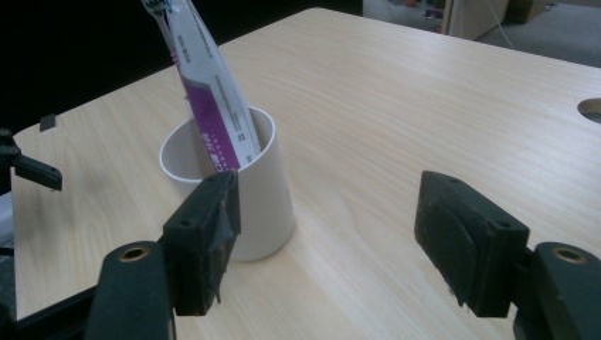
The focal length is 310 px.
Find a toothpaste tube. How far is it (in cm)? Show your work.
Location: (217, 104)
Edge pixels: (185, 91), (230, 74)
Size in the image = √((230 - 185)² + (91 - 74)²) = 48 px
Actual size ≈ 3.1 cm
Depth = focal length × actual size / size in the image = 310 × 3.1 / 48 = 20.0 cm
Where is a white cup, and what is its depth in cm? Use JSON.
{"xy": [265, 204], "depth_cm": 20.1}
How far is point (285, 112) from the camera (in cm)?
37.9
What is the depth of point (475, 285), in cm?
7.1
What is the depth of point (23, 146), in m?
0.422
